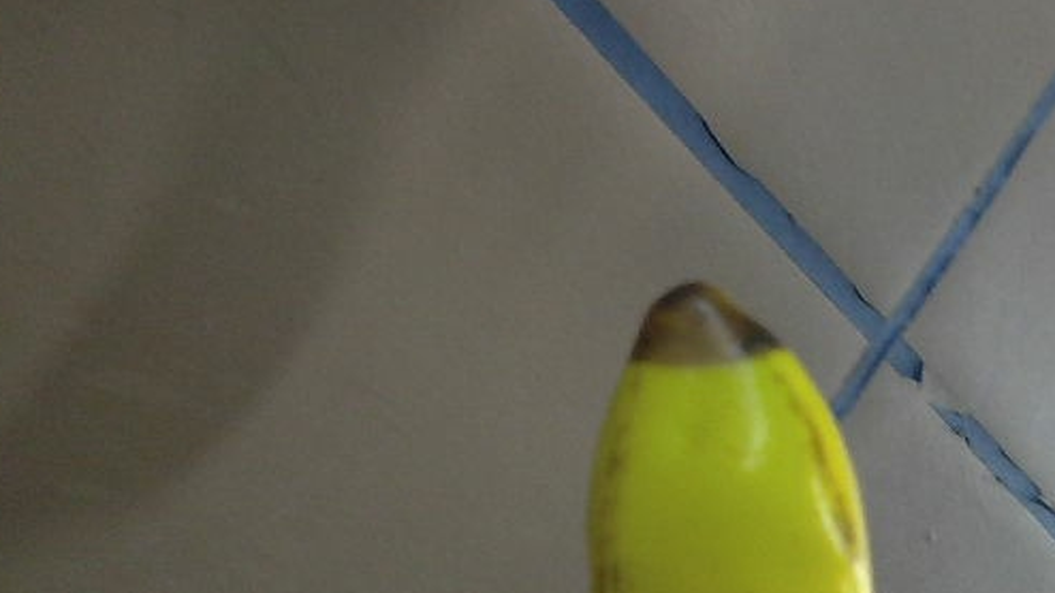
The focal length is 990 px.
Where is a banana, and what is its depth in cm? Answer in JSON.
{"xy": [729, 551], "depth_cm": 13.1}
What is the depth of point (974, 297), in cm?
37.3
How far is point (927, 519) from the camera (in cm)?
38.7
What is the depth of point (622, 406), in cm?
15.4
